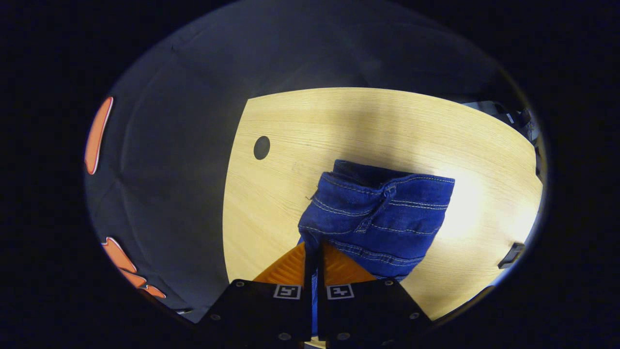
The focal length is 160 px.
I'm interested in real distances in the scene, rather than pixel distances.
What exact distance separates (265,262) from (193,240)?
231 mm

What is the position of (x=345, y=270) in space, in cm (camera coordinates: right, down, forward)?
(2.3, 7.1, 8.7)

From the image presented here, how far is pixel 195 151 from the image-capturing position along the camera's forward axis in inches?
11.35

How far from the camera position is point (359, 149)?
0.203 m

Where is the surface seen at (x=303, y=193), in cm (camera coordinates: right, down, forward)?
(-1.1, 2.7, 25.0)

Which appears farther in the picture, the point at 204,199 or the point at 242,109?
the point at 242,109

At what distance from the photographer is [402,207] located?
5.83 inches

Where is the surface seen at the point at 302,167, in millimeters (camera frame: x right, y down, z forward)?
(-13, -20, 255)

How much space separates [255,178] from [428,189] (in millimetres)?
320

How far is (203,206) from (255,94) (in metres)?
0.398

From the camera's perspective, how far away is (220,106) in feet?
1.003

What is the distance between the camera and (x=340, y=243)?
6.34 inches

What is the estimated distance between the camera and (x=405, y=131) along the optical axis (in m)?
0.168

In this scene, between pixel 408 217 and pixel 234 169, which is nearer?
pixel 408 217

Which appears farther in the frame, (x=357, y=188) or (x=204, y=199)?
(x=204, y=199)

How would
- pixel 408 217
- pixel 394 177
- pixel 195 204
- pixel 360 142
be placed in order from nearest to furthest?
pixel 408 217 → pixel 394 177 → pixel 360 142 → pixel 195 204

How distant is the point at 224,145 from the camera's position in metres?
0.371

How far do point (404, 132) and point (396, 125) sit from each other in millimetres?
16

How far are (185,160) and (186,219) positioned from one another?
0.561 ft

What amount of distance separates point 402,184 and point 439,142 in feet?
0.282

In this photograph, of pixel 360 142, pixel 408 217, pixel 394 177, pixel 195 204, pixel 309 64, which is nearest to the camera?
pixel 408 217

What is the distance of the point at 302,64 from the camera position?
0.357 meters

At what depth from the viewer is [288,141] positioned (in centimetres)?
27.7
